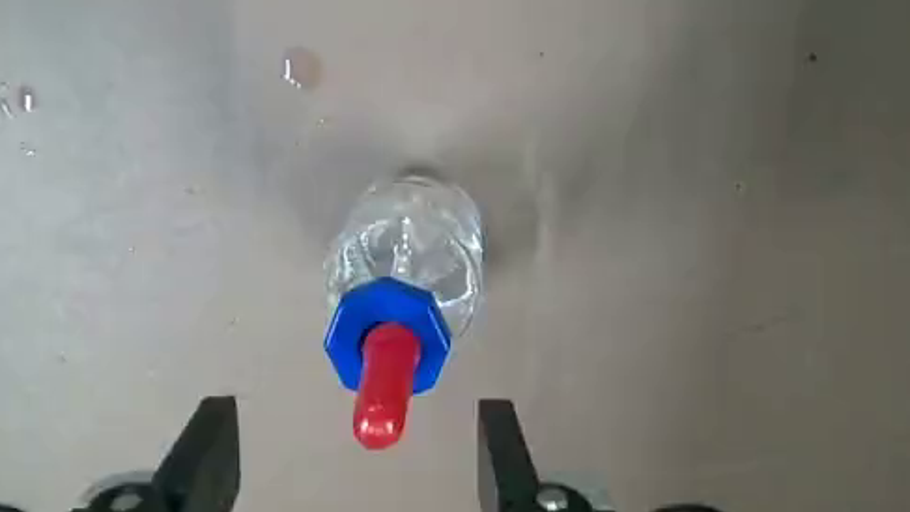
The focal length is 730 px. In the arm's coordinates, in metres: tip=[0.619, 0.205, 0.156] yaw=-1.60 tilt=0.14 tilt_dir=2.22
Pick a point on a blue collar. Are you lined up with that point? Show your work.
Blue collar: at (408, 301)
Spot straight below the gripper: (379, 367)
Gap right in the picture ≈ 0.005 m
Gap up in the picture ≈ 0.010 m
Picture right, in the arm's axes = (cos(yaw), sin(yaw)) = (cos(-1.60), sin(-1.60)) = (-0.029, -1.000)
Picture up, in the arm's axes = (-sin(yaw), cos(yaw)) = (1.000, -0.029)
Move = gap right * picture right + gap up * picture up = 0.005 * (-0.029, -1.000) + 0.010 * (1.000, -0.029) = (0.010, -0.005) m
Target = tip + move = (0.619, 0.205) + (0.010, -0.005) = (0.629, 0.200) m
Distance to move = sqrt(0.010^2 + (-0.005)^2) = 0.011 m
Lined up (within 0.02 m)? 0.011 < 0.02, so yes
